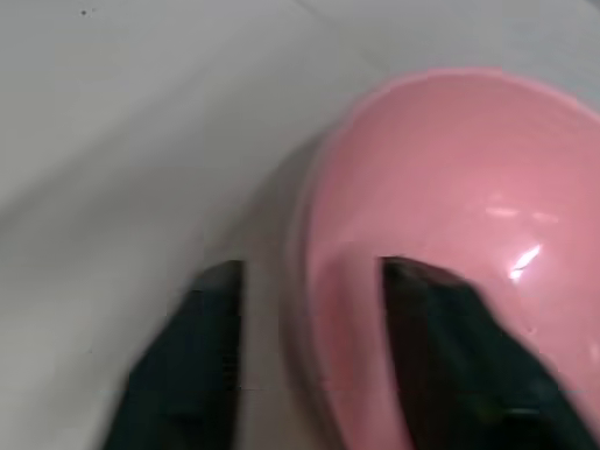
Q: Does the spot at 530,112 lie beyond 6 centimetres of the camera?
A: yep
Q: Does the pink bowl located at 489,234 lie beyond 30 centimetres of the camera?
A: nope
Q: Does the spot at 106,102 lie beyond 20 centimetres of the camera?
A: nope
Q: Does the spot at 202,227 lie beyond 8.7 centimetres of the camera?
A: yep
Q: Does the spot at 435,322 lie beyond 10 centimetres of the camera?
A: nope
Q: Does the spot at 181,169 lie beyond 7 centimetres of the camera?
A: yep
